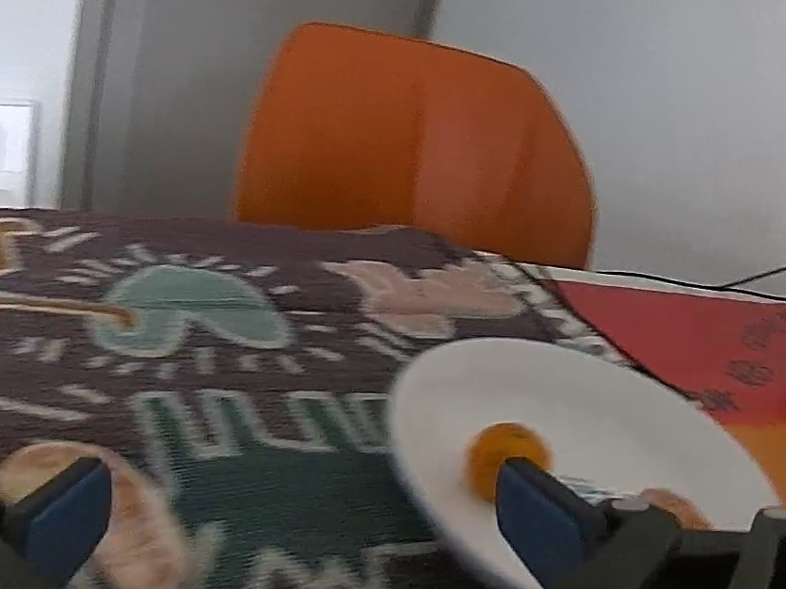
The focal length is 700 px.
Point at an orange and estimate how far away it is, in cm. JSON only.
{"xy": [505, 438], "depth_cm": 29.7}
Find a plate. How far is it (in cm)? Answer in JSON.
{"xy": [621, 435], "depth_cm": 35.1}
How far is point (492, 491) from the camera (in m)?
0.30
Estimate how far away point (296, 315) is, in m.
0.43
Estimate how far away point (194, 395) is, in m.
0.34
